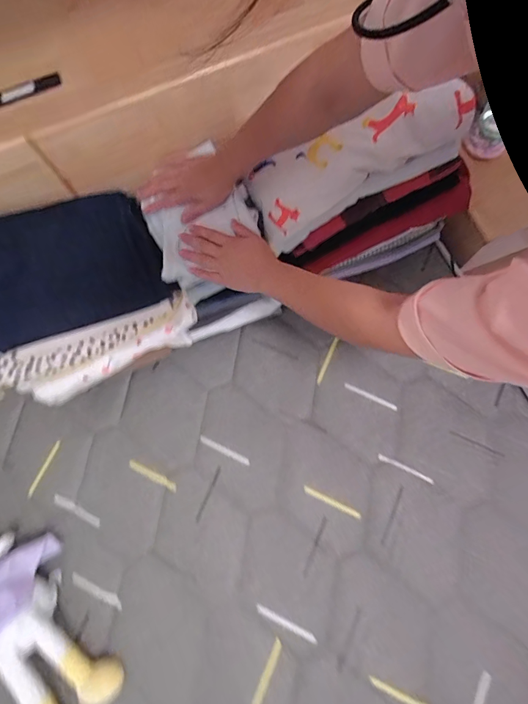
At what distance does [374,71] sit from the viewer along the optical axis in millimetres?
321

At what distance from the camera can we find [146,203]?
0.587 m

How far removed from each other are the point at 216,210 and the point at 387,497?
609 millimetres

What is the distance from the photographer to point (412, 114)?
0.488 meters

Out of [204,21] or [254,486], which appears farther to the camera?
[254,486]

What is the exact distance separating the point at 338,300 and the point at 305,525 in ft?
1.592

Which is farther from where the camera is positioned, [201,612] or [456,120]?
[201,612]

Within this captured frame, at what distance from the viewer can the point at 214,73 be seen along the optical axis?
50.2 cm

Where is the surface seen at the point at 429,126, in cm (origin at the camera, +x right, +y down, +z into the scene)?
(23.1, -31.5, 50.2)

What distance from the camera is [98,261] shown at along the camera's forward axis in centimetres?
56.5

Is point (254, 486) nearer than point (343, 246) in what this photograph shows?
No

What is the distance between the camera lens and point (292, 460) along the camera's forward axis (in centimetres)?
71.4

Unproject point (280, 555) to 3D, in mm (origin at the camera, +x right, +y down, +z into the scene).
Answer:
(31, 385, 678)

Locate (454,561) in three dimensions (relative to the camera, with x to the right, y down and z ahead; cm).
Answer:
(35.2, 38.7, 66.1)

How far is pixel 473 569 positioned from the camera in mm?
658

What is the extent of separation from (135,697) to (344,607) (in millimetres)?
399

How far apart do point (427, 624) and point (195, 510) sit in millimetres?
464

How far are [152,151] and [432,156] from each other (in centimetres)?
43.4

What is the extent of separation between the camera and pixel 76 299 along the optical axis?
54.3cm

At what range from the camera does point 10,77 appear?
20.25 inches

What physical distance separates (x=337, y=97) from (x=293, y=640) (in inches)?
32.70
